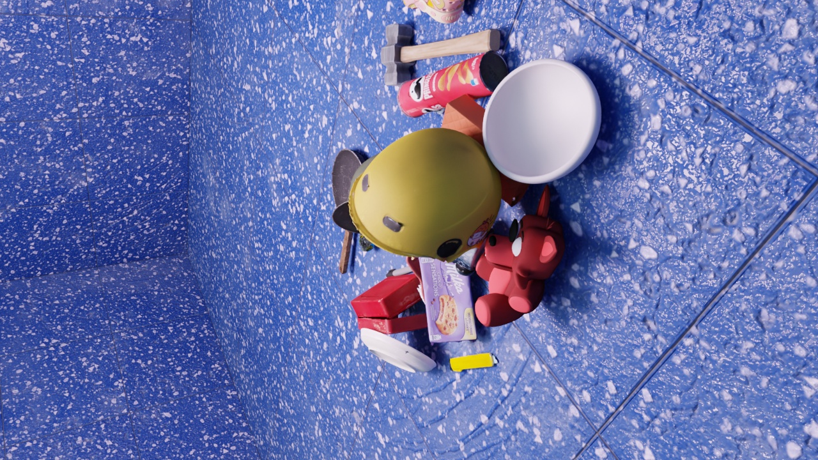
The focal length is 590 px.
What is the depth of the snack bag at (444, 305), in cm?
112.1
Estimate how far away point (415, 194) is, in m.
0.815
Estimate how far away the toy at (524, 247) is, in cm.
91.5
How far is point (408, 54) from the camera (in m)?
1.053
